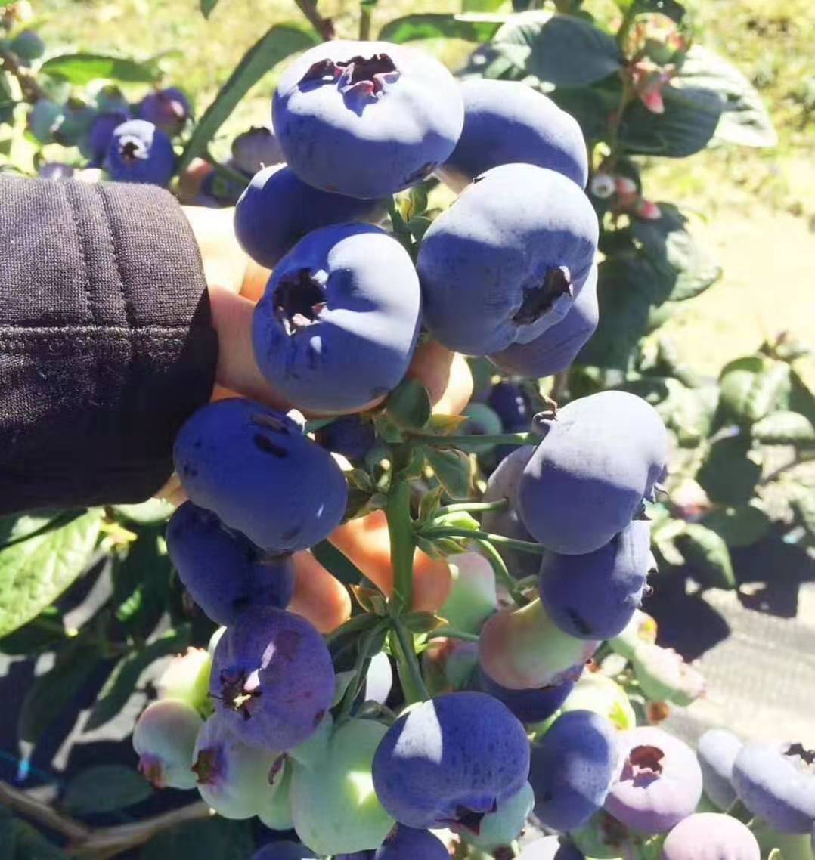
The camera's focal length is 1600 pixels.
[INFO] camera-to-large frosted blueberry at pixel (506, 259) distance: 20 centimeters.
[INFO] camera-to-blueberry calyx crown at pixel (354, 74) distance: 21 centimeters.
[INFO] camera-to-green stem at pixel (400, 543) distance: 24 centimeters.
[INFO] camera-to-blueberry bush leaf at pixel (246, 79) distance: 36 centimeters.
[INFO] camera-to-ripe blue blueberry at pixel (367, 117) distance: 20 centimeters.
